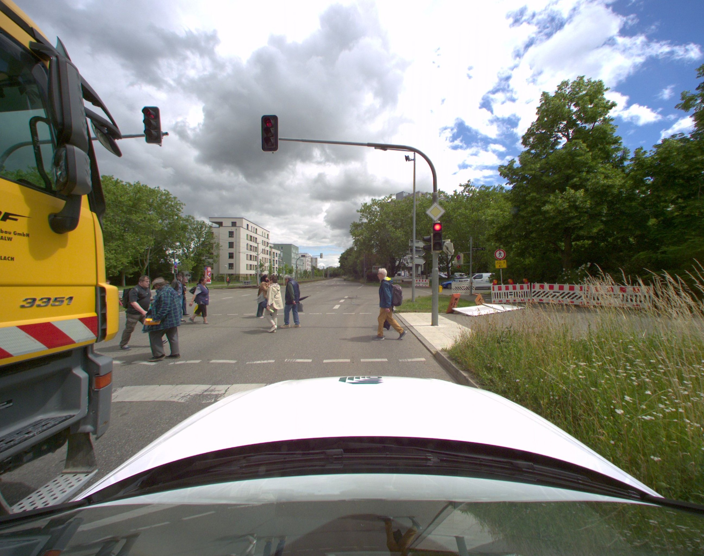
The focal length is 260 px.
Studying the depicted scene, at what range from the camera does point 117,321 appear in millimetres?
1751

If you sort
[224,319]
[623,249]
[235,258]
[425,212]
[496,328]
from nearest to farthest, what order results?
1. [496,328]
2. [425,212]
3. [224,319]
4. [623,249]
5. [235,258]

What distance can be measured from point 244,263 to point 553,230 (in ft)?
243

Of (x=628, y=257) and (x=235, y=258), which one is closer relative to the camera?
(x=628, y=257)

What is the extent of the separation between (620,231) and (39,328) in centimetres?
1799

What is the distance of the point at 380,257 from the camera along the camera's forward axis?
4950 centimetres

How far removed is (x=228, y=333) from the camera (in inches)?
293

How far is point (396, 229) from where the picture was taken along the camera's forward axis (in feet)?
155

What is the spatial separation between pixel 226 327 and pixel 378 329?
4.81m

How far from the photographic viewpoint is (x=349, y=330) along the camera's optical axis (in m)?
7.57

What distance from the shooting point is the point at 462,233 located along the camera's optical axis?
125 feet

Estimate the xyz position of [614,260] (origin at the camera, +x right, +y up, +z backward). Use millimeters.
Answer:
(12276, 762, -12545)

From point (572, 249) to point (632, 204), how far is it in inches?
129

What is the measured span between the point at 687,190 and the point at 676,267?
163 inches

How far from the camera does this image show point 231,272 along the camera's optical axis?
7147 centimetres

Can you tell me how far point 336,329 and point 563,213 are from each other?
39.3ft

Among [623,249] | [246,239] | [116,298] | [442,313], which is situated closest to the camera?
[116,298]

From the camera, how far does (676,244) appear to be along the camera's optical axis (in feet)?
36.4

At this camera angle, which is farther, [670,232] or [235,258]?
[235,258]

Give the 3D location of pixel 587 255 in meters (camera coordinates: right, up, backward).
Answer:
(13.07, 1.18, -14.96)

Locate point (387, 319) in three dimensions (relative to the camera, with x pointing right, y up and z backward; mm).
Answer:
(791, -1105, -6852)

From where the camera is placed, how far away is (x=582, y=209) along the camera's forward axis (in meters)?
12.1

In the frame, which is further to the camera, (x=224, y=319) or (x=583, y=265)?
(x=583, y=265)
